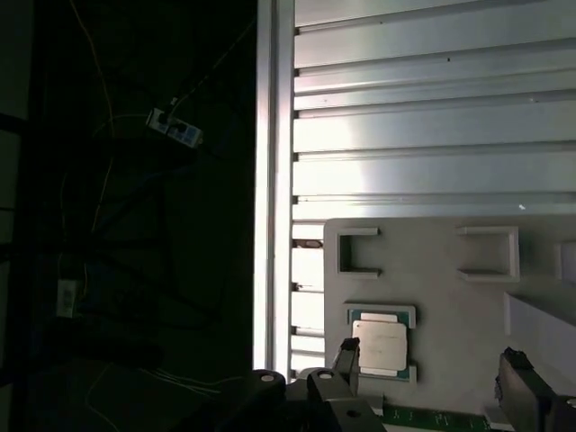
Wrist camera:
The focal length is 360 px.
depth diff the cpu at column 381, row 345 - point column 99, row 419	-1.144m
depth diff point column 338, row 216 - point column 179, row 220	-1.020m
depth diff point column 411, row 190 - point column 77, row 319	-1.195m
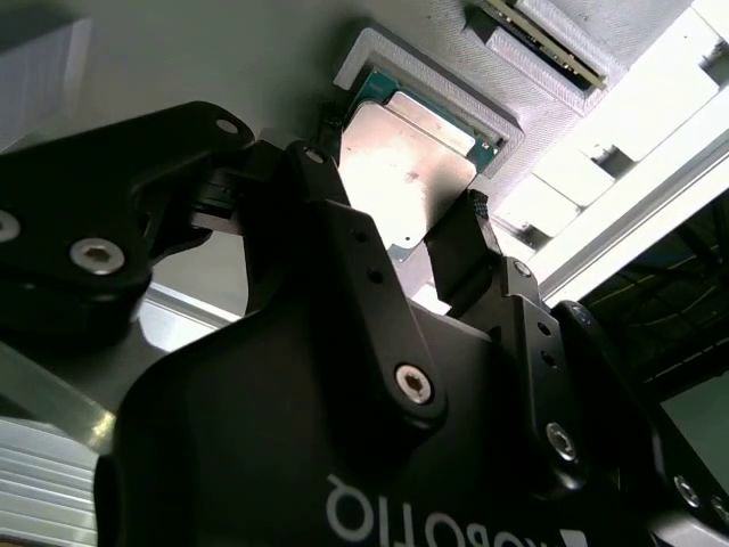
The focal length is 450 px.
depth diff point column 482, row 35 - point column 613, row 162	-0.046m
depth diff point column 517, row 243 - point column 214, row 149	0.085m
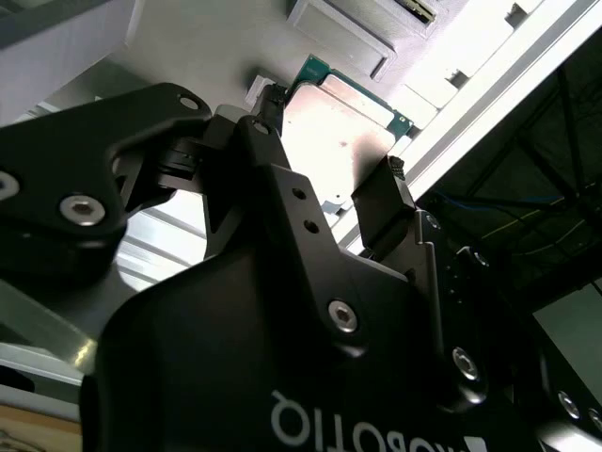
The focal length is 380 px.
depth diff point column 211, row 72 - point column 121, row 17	0.034m
